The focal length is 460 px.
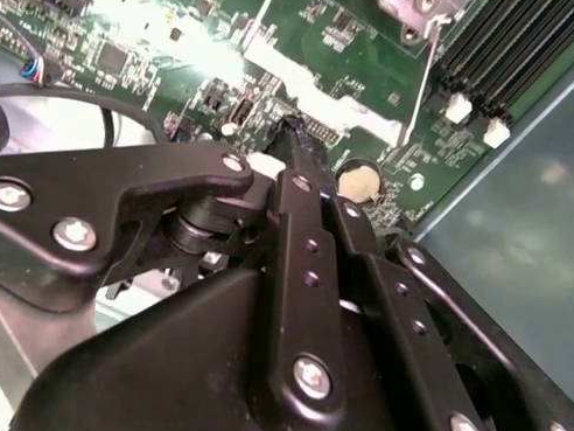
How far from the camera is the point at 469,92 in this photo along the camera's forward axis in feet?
0.618

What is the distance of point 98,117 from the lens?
22.0cm

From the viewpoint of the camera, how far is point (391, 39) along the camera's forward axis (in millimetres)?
185

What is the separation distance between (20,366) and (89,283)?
1.4 cm

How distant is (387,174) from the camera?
0.222 metres

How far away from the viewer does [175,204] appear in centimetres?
11.2

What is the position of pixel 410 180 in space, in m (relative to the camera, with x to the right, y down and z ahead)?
(0.058, -0.017, 0.222)

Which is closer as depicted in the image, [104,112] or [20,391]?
[20,391]

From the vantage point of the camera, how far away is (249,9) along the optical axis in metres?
0.179

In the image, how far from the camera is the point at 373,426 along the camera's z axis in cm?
7.4

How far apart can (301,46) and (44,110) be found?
0.427ft

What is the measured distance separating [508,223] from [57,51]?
0.209m

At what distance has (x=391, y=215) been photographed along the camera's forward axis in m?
0.235

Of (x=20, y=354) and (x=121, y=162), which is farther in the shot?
(x=121, y=162)

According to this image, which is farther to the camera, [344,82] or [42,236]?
[344,82]

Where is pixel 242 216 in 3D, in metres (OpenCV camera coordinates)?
(-0.011, 0.000, 0.116)

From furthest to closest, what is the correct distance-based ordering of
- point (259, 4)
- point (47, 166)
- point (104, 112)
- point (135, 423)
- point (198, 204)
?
point (104, 112), point (259, 4), point (198, 204), point (47, 166), point (135, 423)

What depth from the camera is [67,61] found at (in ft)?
0.628

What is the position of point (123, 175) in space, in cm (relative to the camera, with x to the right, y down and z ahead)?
(-3.3, -0.8, 9.0)

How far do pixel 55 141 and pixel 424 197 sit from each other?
0.615 ft

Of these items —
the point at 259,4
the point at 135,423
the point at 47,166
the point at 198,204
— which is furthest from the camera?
the point at 259,4
